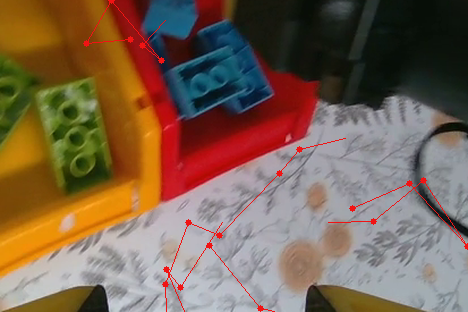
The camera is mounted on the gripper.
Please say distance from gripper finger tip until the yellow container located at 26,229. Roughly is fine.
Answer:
159mm.
